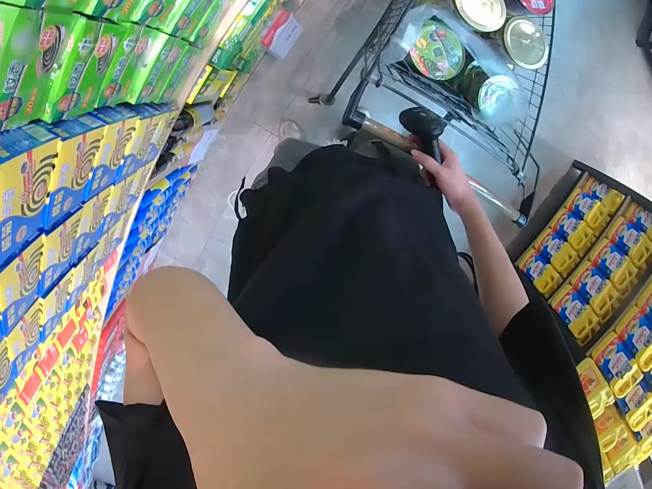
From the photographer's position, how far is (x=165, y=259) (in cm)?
161.0

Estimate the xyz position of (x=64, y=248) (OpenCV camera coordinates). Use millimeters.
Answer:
(-413, -3, 382)

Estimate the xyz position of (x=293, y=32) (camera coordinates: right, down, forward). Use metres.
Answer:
(-0.092, -0.773, 0.965)

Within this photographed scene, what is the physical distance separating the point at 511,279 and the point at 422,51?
547 millimetres

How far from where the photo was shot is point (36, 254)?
0.997 feet

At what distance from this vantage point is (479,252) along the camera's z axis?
0.46 metres

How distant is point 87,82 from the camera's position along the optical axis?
0.28 m

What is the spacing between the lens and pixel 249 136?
1378mm

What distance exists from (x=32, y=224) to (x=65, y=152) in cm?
10.2

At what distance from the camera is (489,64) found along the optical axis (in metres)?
0.62

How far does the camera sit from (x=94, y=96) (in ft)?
1.06

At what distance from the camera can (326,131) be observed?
4.606ft

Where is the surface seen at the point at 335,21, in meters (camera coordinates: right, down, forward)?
(0.074, -0.999, 1.167)

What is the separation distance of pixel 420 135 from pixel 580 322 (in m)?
1.28

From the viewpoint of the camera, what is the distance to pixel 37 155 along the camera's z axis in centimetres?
22.1
